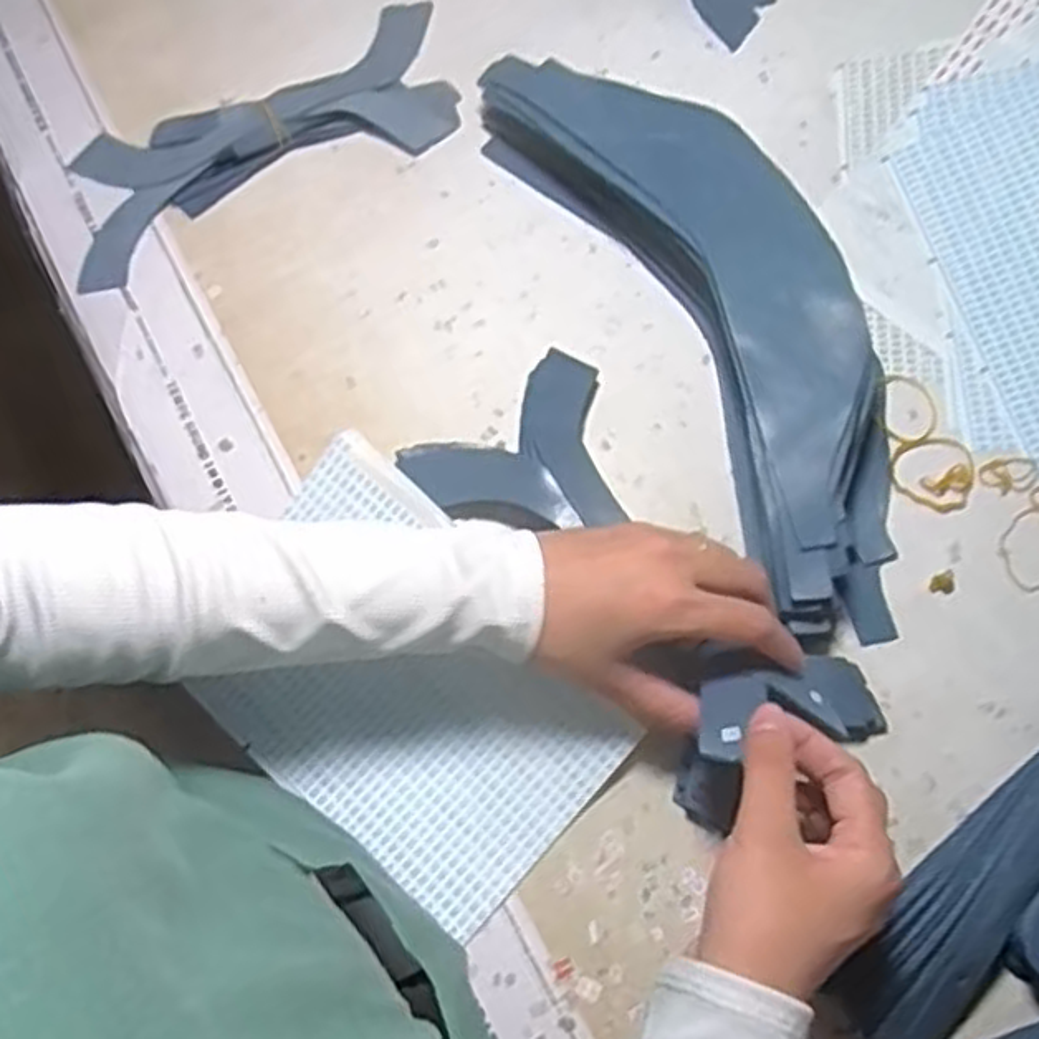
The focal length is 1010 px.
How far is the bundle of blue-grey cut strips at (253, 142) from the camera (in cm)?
57.6
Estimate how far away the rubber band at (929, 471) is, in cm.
51.4
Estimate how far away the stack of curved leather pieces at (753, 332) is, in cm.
51.5
